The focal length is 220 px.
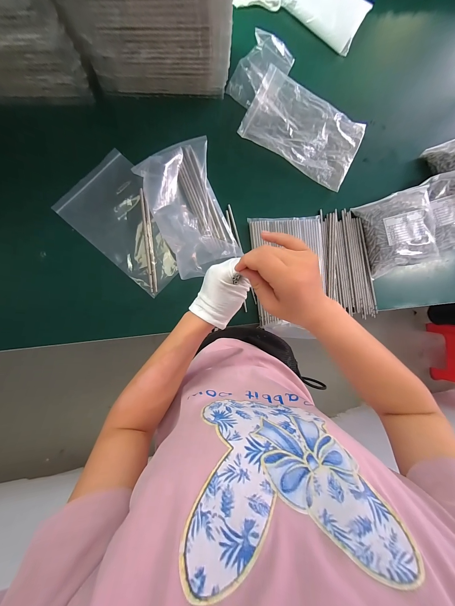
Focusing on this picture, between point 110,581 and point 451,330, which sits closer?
point 110,581

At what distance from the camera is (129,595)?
0.12m

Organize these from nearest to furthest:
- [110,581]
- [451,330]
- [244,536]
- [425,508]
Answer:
[110,581] → [244,536] → [425,508] → [451,330]

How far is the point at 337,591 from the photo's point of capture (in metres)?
0.13

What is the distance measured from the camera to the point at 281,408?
262 millimetres

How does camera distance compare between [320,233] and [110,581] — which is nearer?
[110,581]

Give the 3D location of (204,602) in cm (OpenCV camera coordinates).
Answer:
(-1.3, 17.2, 12.7)

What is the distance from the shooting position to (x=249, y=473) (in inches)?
7.13

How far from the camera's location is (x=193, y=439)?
0.21m

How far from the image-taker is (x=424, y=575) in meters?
0.14

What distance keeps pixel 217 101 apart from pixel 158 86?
0.14 m

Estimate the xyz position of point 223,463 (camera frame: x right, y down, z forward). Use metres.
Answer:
(-0.003, 0.133, 0.183)

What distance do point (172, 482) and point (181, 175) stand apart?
56.3 centimetres

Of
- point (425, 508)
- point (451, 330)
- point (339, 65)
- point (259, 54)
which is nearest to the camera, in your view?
point (425, 508)

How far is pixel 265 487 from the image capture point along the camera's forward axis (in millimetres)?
176

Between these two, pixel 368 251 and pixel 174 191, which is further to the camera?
pixel 368 251

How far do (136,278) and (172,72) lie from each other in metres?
0.44

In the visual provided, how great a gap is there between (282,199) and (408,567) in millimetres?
589

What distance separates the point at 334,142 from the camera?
1.854 ft

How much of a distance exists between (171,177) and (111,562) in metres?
0.57

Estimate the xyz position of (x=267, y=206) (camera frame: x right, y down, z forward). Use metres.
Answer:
(0.099, -0.238, 0.545)

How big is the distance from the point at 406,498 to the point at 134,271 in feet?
1.77

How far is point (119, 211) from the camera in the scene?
50.3cm
